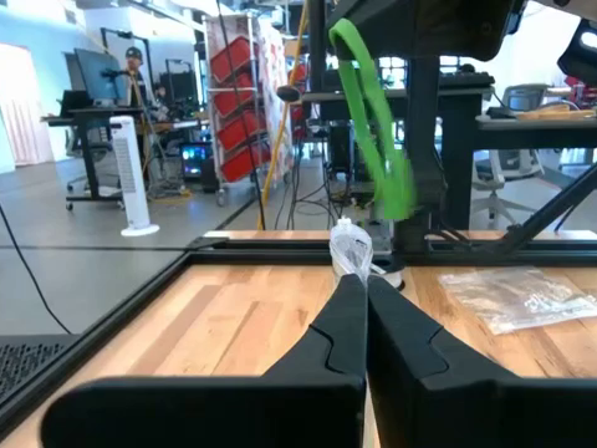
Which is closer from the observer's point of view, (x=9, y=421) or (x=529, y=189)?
(x=9, y=421)

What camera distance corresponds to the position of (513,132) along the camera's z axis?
35.92 inches

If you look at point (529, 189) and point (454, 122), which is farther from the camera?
point (529, 189)

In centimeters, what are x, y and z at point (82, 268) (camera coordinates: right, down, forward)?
(-135.9, 28.0, 264.0)

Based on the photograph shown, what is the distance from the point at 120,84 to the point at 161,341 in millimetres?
4042

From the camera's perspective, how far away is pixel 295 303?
0.537 m

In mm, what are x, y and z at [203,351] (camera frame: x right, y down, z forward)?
(-102, 138, 443)

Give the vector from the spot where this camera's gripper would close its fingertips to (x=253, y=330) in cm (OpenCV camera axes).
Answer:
(-7.1, 10.5, 37.0)

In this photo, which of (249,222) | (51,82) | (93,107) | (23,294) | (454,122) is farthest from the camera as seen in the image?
(51,82)

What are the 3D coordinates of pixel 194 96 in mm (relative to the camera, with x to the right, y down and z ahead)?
(-1187, -1470, 4751)

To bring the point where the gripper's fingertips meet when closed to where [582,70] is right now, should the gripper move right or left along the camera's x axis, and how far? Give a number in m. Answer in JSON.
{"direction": "right", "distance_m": 0.105}

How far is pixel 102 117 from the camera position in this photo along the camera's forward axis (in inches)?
142.89

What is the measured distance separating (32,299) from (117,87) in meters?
2.341

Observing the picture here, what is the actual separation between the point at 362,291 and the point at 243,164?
3907mm

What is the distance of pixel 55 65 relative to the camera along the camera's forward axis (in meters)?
5.283

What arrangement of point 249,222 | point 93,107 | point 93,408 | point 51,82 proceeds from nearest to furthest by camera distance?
point 93,408
point 249,222
point 93,107
point 51,82

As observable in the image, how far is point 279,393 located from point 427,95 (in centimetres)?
55.4

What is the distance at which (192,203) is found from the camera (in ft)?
13.734

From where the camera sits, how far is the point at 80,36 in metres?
5.337

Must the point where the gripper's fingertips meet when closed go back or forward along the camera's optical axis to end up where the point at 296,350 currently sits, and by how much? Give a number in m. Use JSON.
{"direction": "back", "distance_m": 0.043}

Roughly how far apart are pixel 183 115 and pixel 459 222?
4.217 meters

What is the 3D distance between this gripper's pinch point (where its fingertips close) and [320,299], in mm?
440

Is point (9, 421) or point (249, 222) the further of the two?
point (249, 222)

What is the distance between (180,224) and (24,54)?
3.464m

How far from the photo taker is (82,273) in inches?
101.14

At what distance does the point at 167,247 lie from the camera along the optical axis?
9.683ft

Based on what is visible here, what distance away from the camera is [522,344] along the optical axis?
0.410 meters
